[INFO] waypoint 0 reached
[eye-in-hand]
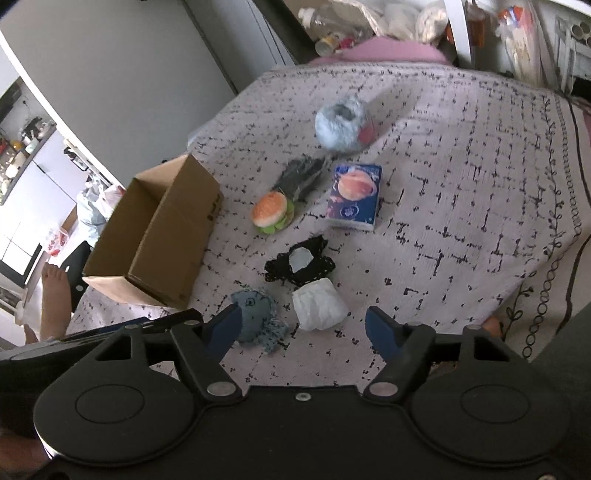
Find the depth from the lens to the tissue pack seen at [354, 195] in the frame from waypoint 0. It's about 27 centimetres away.
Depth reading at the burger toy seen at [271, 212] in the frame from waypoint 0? Maybe 30 centimetres.
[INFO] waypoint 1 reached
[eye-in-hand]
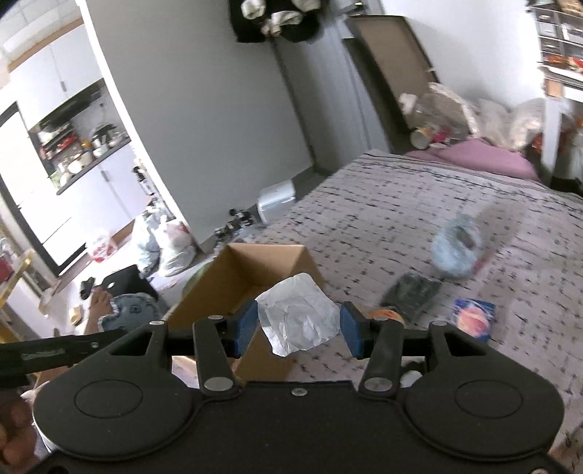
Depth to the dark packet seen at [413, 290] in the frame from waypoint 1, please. Somewhere near 31 centimetres.
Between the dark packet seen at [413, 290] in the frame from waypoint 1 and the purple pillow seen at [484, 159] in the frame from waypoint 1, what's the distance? Around 43 centimetres, point to point.
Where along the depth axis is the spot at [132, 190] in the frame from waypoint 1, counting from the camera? 208 centimetres or so.
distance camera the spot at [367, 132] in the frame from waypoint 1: Somewhere near 127 centimetres.
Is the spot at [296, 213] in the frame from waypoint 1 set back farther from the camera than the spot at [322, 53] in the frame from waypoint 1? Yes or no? No.
